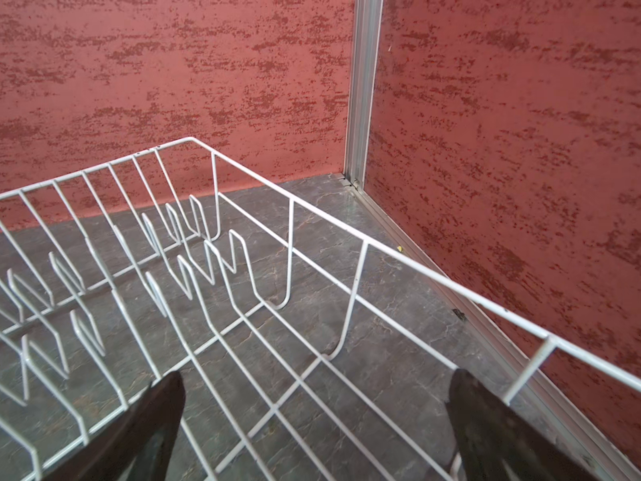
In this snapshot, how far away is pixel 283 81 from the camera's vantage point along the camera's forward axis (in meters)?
0.441

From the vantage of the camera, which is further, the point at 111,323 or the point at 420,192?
the point at 420,192

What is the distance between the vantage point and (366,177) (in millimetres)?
563

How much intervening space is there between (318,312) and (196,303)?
0.440 feet

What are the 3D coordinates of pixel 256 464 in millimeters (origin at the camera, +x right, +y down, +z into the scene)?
(-46, 148, 193)

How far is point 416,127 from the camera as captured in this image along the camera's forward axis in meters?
0.394

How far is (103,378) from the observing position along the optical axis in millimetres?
233

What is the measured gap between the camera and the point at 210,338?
0.263m

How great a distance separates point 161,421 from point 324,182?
453 mm

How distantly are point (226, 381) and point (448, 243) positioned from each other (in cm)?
32.2

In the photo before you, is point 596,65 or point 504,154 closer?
point 596,65

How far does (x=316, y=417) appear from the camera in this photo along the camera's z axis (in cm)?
21.5

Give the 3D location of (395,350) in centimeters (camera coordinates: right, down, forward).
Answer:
(6.9, 9.7, 25.8)

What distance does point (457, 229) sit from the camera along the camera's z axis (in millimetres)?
366

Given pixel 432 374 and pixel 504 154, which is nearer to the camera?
pixel 432 374

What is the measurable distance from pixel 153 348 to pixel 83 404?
59 millimetres

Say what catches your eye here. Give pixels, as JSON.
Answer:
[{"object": "white wire dish rack", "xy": [293, 199]}]

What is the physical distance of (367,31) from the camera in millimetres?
427
